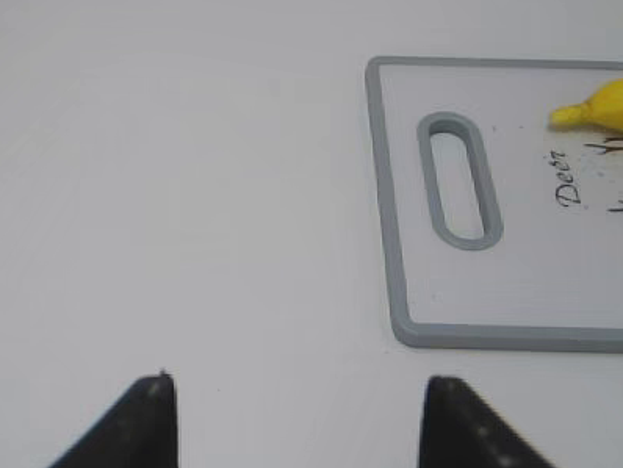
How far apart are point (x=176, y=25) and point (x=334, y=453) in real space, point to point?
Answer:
337 mm
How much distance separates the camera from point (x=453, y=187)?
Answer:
463 mm
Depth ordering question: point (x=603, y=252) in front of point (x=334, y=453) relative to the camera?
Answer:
No
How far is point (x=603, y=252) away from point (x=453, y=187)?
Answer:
91 mm
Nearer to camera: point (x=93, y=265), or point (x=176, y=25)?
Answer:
Point (x=93, y=265)
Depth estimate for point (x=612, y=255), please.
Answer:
433 mm
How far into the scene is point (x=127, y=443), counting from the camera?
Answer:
93 mm
